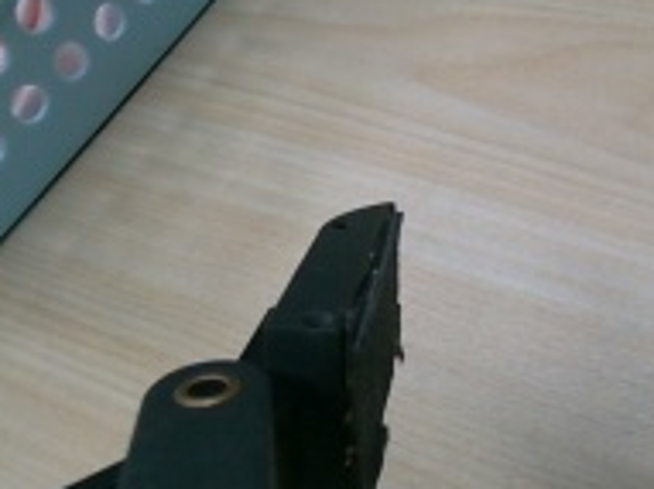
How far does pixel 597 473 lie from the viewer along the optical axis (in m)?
0.129

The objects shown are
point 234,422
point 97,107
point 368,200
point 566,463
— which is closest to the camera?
point 234,422

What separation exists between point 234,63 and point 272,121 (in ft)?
0.093

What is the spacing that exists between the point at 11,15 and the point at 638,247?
0.147m

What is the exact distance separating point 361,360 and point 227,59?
0.162 meters

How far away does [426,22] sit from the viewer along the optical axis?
207mm

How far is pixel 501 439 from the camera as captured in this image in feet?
0.452

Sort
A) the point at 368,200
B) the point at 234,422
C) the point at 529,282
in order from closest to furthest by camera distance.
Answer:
the point at 234,422 < the point at 529,282 < the point at 368,200

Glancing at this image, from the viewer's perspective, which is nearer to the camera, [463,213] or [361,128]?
[463,213]

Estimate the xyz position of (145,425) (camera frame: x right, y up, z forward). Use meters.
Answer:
(-0.015, -0.015, 0.068)

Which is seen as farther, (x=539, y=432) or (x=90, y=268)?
(x=90, y=268)

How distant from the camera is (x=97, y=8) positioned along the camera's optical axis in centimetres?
19.9

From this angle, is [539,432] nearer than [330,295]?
No

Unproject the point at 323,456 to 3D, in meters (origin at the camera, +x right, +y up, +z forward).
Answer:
(0.000, -0.021, 0.076)

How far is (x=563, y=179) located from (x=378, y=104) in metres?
0.055

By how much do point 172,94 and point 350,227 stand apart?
0.136m

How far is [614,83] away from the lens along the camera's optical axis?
0.577ft

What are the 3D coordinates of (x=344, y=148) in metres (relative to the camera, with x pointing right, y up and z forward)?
(0.005, 0.024, 0.189)

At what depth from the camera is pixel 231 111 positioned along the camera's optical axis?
0.208 metres

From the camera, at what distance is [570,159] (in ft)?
0.550

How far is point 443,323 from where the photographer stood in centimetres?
15.5

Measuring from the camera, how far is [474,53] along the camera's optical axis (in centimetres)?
19.5
